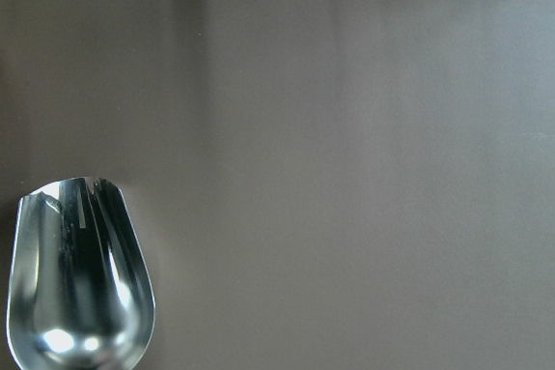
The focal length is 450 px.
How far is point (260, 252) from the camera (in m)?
0.355
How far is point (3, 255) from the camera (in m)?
0.330
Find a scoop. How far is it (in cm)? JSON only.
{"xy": [80, 312], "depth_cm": 31.0}
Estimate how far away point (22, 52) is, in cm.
32.6
